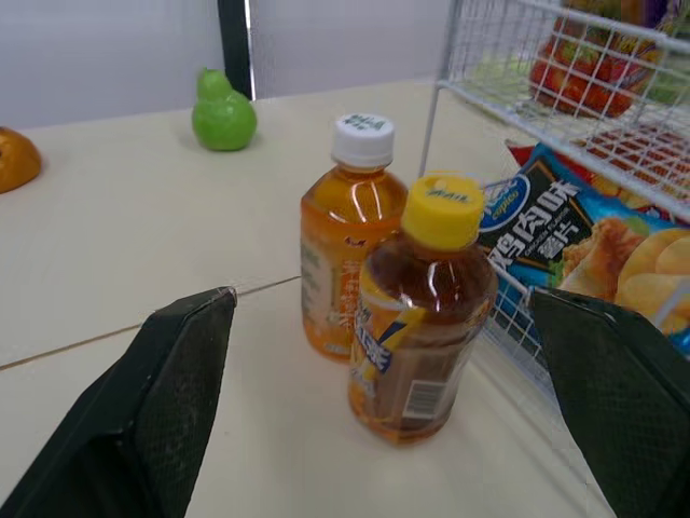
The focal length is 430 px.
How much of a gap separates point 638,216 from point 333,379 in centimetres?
20.2

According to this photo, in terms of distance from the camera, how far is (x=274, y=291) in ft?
1.078

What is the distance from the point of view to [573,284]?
9.81 inches

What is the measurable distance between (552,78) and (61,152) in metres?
0.498

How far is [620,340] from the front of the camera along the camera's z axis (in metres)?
0.070

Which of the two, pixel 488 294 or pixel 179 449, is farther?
pixel 488 294

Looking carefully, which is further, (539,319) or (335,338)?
(335,338)

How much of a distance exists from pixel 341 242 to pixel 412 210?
6.2 cm

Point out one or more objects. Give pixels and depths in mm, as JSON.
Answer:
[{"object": "yellow-capped bottle", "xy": [421, 313], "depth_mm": 175}]

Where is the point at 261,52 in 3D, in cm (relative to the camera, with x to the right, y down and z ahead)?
(-15.7, -37.8, 76.8)

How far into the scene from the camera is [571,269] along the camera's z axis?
0.254m

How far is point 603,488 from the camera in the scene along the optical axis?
0.246 feet

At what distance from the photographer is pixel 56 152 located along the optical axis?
47.3cm

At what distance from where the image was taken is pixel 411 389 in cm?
20.7

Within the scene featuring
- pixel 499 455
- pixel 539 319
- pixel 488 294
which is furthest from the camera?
pixel 499 455

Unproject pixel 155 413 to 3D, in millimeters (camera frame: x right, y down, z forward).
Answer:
(-28, 22, 61)

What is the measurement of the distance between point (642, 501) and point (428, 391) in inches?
5.71

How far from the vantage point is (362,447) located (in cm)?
24.4
